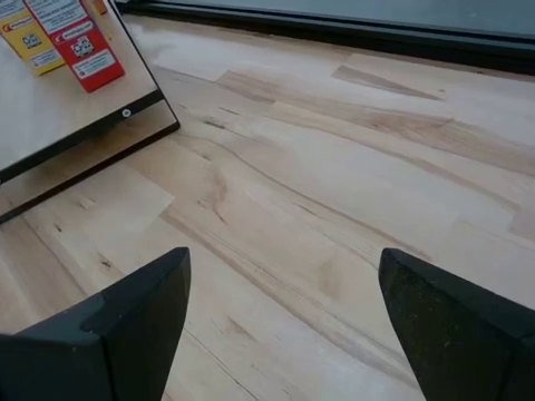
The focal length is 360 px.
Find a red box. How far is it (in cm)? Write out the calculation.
Location: (69, 27)
Opposite edges: (57, 48), (95, 22)
Apparent size = √((95 - 57)² + (48 - 22)²) = 46 px
Real size ≈ 4.3 cm
Depth = focal length · real size / apparent size = 360 · 4.3 / 46 = 33.7 cm
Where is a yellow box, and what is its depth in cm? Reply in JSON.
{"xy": [40, 55], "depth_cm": 42.1}
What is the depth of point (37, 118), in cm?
36.4
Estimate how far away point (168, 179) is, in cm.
32.2
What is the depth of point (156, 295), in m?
0.079
